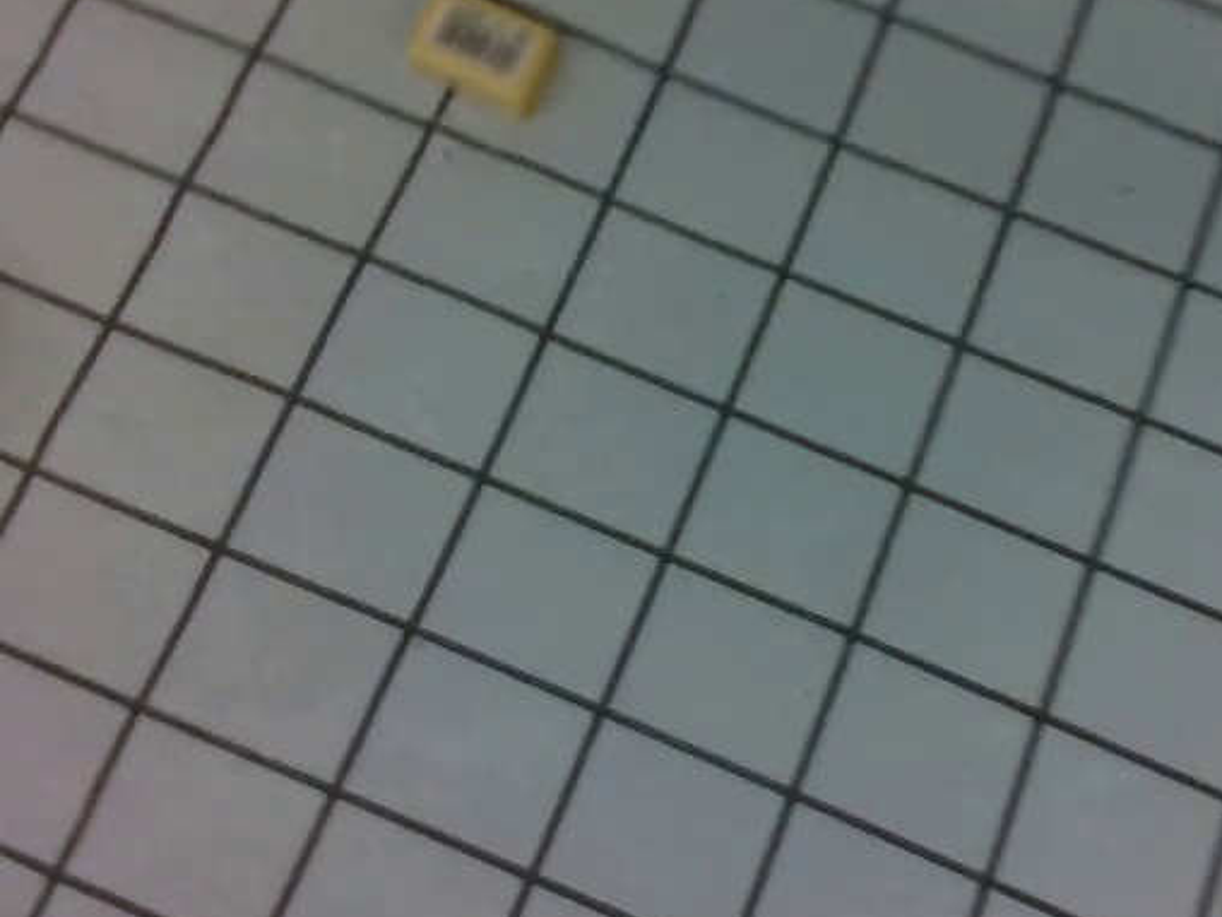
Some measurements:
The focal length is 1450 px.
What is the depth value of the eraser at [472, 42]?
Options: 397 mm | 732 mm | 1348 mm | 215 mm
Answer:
397 mm
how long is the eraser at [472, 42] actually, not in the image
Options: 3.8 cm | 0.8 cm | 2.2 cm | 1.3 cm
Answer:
3.8 cm
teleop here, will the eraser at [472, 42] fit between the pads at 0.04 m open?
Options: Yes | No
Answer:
Yes
